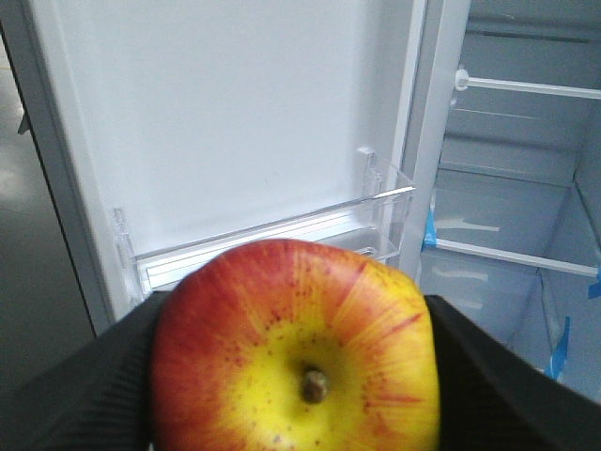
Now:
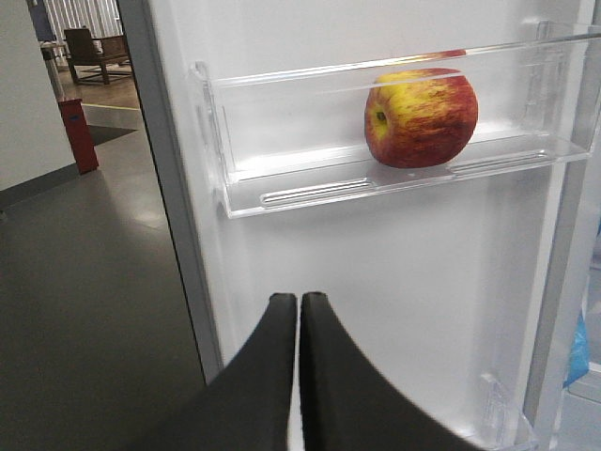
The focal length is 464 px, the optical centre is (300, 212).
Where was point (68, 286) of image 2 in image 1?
out of view
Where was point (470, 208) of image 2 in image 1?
hidden
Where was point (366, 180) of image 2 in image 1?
hidden
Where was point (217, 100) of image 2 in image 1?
[130, 232]
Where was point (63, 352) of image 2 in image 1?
out of view
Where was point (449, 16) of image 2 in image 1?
[306, 155]
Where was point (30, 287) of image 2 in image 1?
out of view
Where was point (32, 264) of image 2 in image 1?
out of view
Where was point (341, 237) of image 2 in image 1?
hidden
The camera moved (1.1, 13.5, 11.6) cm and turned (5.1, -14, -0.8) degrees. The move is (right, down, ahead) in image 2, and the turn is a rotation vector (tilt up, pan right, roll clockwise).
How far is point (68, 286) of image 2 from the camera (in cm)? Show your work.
Match in image 1: out of view, so can't triangulate
Estimated depth: about 206.5 cm
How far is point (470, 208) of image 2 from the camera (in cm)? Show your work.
Match in image 1: hidden, so can't triangulate
Estimated depth: about 44.4 cm
